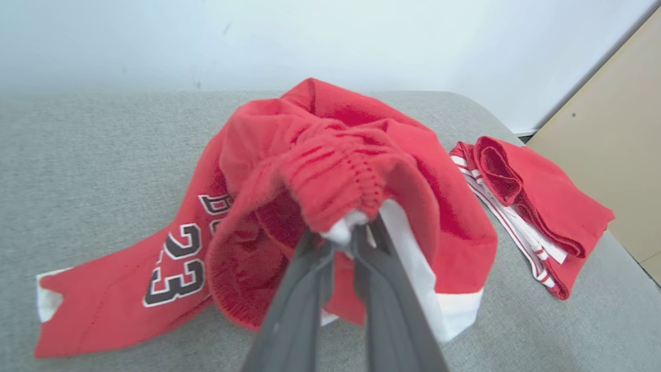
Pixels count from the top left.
If you stretched a string from the surface at <299, 12> straight to the surface at <622, 67>, how long would it be? Roughly is fine. Answer in a sentence.
Answer: Measured in 3D, the distance from the surface at <299, 12> to the surface at <622, 67> is 121 cm.
From this vantage point, how far off is the surface at <87, 263>? Roughly is fine. Answer in a sentence.
Answer: Looking through the camera, the surface at <87, 263> is about 18 cm away.
Estimate the distance between the camera and the surface at <617, 61>. Roughly is fine. Answer in a sentence.
Answer: From the look of it, the surface at <617, 61> is 106 cm from the camera.
does the surface at <299, 12> exceed 20 cm in distance from the camera
True or false?
Answer: true
From this vantage point, how far off is the surface at <74, 135>? Roughly is fine. Answer in a sentence.
Answer: Seen from the camera, the surface at <74, 135> lies at a depth of 24 cm.
